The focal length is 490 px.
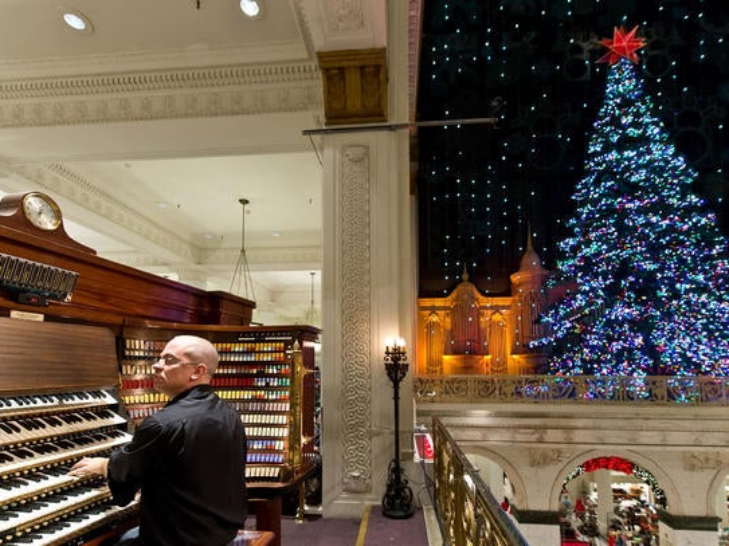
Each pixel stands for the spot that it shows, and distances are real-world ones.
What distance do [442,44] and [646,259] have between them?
20.4ft

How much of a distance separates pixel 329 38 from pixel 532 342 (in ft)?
25.1

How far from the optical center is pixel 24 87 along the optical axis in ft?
23.1

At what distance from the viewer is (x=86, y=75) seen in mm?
6907

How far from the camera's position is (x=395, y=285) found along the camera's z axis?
5585 millimetres

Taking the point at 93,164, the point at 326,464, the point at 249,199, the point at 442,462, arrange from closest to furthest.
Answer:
the point at 442,462 < the point at 326,464 < the point at 93,164 < the point at 249,199

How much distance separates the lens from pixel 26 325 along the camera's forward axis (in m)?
2.76

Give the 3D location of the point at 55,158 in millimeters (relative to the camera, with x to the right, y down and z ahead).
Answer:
(-4763, -1759, 7594)

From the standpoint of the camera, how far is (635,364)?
31.2ft

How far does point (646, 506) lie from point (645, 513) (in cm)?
18

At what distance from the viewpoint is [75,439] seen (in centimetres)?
264

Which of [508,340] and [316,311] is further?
[316,311]

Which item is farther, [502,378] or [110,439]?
[502,378]

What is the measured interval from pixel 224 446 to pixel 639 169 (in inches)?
411

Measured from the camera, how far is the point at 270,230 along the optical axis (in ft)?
44.0

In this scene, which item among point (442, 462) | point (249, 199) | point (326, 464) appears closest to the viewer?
point (442, 462)

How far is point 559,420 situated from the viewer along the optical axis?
9.45 m

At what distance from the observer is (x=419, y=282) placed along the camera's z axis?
1253cm

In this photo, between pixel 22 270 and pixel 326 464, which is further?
pixel 326 464

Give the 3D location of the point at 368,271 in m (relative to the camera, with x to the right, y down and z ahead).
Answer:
(0.05, -0.01, 5.66)

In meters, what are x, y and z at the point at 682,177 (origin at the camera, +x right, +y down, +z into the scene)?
(6.45, -1.93, 9.93)

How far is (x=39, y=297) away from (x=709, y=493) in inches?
460

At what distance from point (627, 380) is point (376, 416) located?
6.19 m
